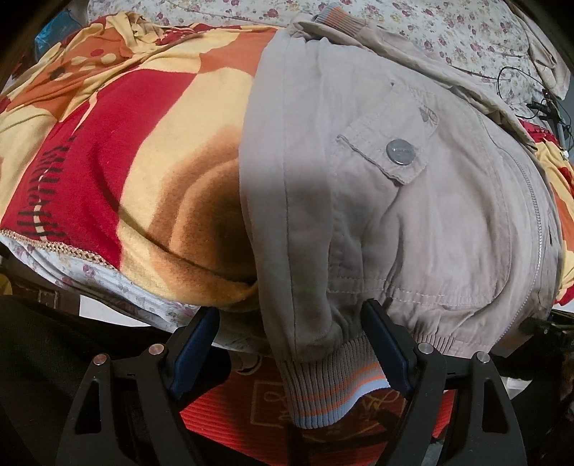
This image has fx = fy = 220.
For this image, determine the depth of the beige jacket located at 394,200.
Roughly 122 millimeters.
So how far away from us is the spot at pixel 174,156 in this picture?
Roughly 122 millimeters.
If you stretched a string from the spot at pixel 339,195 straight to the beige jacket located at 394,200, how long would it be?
Roughly 36 millimeters.
